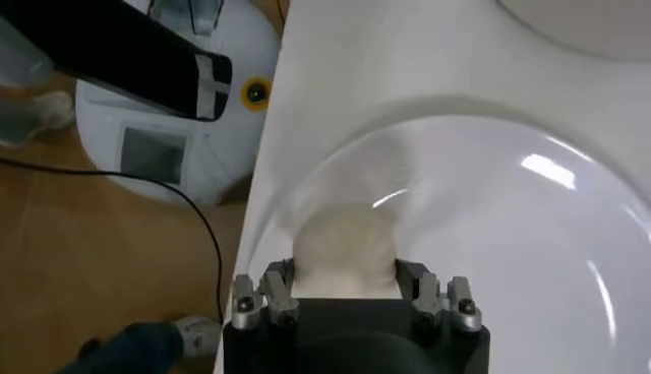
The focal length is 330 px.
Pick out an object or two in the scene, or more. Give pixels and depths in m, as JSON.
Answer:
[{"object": "plate", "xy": [488, 254], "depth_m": 0.253}]

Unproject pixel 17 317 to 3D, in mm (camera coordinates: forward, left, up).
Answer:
(1110, 1044, -432)

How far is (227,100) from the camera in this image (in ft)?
2.666

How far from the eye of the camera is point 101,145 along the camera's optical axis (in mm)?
859

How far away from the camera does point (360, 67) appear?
28.2 cm

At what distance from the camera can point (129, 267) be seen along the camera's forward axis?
1.087m

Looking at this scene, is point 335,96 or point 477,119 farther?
point 335,96

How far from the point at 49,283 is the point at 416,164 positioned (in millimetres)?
1367

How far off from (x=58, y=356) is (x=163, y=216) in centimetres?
57.5

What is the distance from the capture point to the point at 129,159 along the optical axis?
85.2cm

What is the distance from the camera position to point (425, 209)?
25.6 cm

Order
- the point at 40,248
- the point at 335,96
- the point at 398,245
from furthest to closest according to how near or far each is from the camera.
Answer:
the point at 40,248, the point at 335,96, the point at 398,245

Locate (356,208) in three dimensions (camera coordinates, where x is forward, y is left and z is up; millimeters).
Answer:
(238, -19, -14)

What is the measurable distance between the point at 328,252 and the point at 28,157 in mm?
1416

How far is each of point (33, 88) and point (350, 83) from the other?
1368 mm

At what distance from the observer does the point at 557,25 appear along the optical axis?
0.265 meters

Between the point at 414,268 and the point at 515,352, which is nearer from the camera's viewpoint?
the point at 414,268

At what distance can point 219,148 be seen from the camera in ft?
2.677
